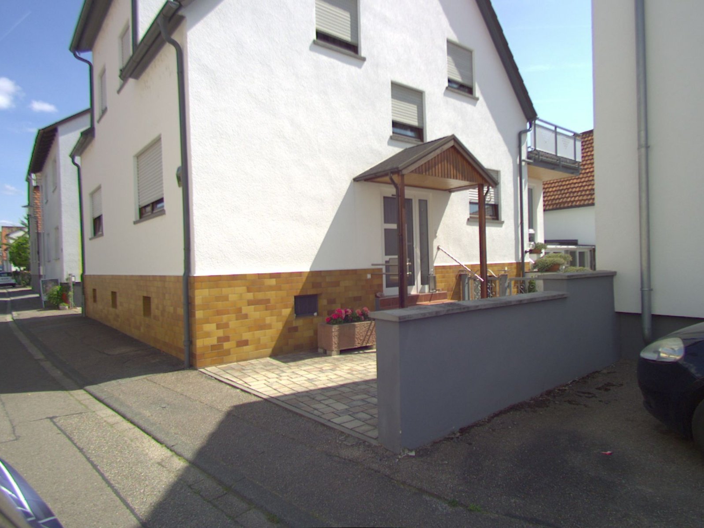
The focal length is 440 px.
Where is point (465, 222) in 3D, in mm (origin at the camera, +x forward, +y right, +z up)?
(10104, 2647, 922)

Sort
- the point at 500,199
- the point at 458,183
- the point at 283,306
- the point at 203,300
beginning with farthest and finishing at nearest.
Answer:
the point at 500,199, the point at 458,183, the point at 283,306, the point at 203,300

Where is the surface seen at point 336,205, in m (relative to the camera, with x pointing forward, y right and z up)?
(7.83, -0.27, 1.02)

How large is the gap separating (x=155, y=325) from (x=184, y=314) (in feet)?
5.14

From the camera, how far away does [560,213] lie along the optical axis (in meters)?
21.8

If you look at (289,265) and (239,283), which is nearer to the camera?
(239,283)

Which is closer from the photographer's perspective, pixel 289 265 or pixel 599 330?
pixel 599 330

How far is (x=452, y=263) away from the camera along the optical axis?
9795 mm

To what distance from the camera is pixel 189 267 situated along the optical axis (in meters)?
6.44

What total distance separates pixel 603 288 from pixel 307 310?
4.53m

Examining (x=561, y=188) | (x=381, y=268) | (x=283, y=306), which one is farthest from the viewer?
(x=561, y=188)

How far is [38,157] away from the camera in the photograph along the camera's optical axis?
21080 mm

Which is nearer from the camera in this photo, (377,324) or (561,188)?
(377,324)

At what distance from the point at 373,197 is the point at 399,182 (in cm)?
101

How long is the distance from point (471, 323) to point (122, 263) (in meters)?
7.66

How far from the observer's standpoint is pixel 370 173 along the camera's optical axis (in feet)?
26.2

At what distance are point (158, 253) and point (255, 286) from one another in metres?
2.16

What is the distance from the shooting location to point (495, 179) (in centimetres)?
878

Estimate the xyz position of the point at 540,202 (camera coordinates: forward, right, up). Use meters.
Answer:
(14.46, 6.27, 1.98)

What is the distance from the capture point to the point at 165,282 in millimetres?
7370

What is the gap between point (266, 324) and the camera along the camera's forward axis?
272 inches

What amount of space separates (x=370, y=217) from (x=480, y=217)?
3.60 metres

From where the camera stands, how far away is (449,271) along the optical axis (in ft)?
31.9
